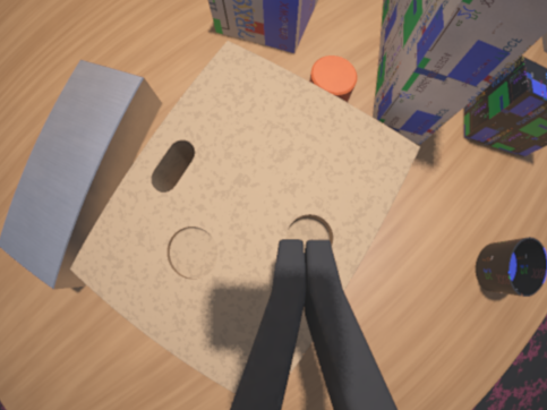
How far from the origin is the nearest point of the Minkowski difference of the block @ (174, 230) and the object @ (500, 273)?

0.089 m

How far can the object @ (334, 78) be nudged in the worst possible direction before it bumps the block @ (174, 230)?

0.009 m

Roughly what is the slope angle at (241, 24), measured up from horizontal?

90 degrees

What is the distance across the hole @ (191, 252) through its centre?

0.027 m

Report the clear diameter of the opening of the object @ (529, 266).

0.037 m

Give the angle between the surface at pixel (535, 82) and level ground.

0 degrees

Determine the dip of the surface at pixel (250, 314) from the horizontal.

0 degrees

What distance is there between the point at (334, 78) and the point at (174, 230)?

0.135 m

